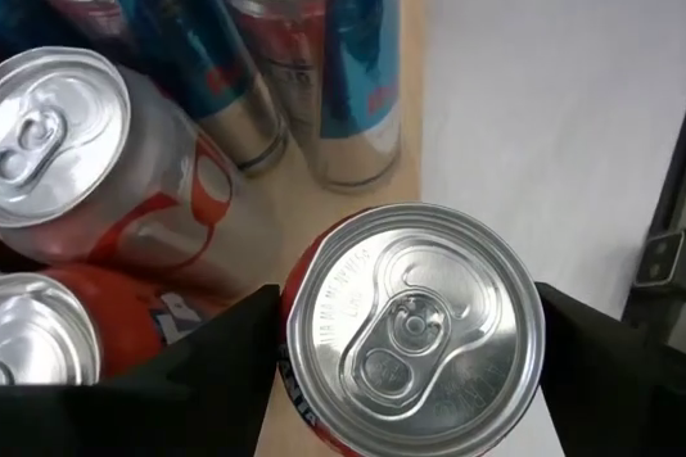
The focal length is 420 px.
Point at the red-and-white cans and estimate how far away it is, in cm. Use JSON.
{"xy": [55, 148], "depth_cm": 10.9}
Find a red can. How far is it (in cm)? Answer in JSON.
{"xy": [409, 331], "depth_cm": 8.5}
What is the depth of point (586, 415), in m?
0.073
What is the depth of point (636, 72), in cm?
38.8
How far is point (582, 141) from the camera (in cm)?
37.6
